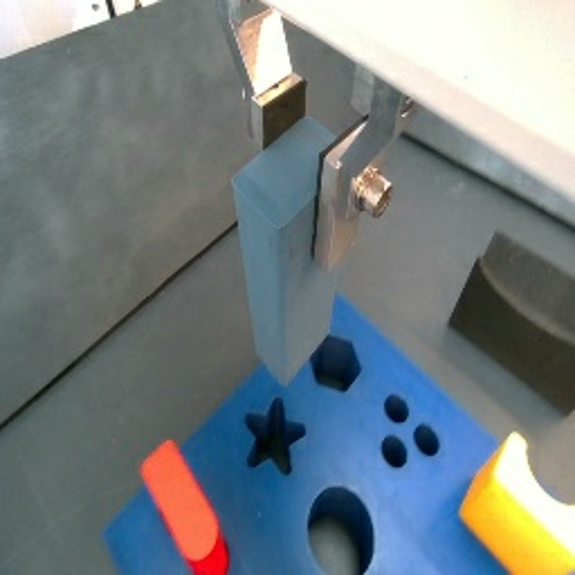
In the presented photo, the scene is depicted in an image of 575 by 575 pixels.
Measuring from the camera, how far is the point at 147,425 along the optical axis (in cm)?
31.0

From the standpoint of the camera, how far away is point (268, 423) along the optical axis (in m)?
0.274

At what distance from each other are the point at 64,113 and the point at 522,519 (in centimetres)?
43.3

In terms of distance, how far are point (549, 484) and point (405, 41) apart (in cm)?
33.8

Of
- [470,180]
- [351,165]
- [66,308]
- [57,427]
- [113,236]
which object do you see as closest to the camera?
[351,165]

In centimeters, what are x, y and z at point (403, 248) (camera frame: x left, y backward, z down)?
(-15.1, -43.5, -3.9)

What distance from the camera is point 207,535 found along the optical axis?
0.575 ft

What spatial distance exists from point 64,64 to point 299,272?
32.9cm

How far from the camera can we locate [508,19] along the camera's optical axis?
6.4cm

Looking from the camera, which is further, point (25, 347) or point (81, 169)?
point (81, 169)

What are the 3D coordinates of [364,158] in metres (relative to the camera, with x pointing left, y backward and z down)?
(-0.026, -0.109, -0.031)

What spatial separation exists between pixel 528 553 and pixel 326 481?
0.386ft

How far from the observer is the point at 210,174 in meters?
0.422

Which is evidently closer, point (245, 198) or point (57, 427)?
point (245, 198)

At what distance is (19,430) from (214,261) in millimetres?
221

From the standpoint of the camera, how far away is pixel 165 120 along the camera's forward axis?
0.392 m

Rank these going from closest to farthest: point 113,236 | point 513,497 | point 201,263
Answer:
point 513,497, point 113,236, point 201,263

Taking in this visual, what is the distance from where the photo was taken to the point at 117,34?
0.366 meters

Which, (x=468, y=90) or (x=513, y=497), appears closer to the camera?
(x=468, y=90)

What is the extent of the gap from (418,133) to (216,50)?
0.321 meters

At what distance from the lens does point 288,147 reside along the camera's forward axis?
0.140 metres

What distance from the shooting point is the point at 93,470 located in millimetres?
288

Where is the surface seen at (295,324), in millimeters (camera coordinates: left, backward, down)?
(-7, -174, 13)
